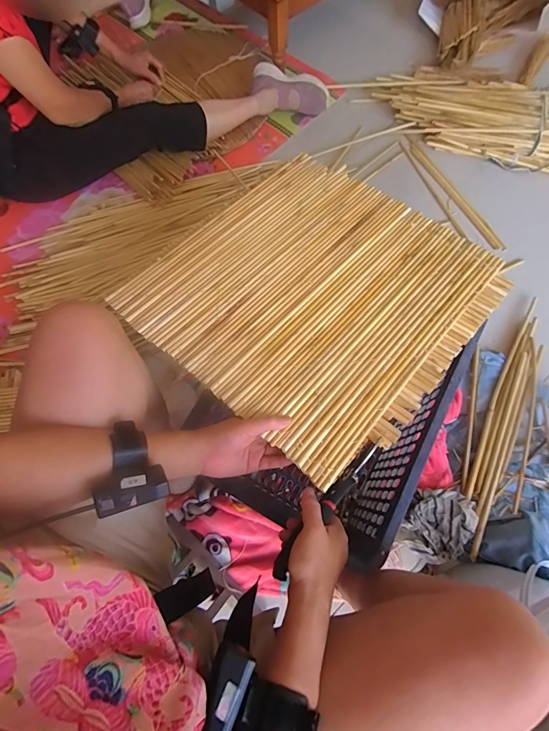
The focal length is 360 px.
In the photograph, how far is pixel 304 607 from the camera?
0.345 metres

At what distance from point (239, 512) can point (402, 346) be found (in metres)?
0.485

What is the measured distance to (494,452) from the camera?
30.01 inches

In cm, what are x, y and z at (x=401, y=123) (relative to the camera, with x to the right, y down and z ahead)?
(39.3, -75.0, 110.7)

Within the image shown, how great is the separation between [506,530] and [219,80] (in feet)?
5.019

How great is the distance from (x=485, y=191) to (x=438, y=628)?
3.676 feet

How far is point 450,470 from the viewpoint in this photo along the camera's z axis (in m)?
0.764

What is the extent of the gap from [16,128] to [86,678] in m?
1.107

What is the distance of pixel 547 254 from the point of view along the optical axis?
3.226ft

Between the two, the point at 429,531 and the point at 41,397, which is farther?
the point at 429,531

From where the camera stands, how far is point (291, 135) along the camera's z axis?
3.736 feet

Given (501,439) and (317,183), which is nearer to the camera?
(317,183)

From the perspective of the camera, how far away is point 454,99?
1.085m

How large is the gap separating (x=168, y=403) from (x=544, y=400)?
858mm

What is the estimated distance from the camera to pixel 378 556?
1.577ft

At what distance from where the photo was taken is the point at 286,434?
1.498ft

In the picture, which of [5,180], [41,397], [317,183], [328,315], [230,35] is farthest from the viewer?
[230,35]

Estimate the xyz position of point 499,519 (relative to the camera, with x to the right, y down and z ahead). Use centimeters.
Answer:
(45.1, 30.9, 71.9)

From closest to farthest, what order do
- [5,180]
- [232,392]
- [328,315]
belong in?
1. [232,392]
2. [328,315]
3. [5,180]

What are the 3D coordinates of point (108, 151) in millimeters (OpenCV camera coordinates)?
(-452, -584, 976)

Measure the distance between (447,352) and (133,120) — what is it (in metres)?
0.986

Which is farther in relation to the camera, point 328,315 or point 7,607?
point 328,315

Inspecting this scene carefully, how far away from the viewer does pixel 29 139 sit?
2.914 ft
